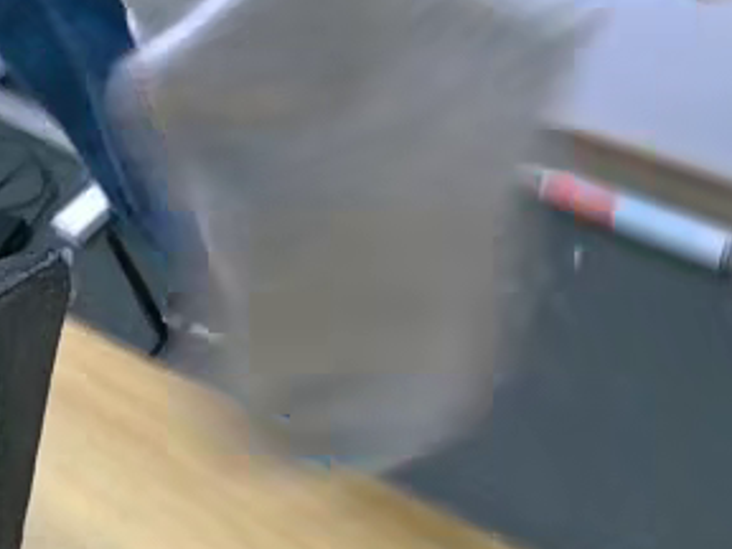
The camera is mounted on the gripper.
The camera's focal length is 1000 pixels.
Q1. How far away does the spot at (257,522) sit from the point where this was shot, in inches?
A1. 12.9 in

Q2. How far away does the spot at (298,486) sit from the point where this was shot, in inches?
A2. 13.1 in

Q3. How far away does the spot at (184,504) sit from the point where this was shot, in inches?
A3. 13.2 in

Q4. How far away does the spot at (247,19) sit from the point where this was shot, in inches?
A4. 6.7 in

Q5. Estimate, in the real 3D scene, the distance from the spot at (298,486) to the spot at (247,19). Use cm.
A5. 19.7 cm

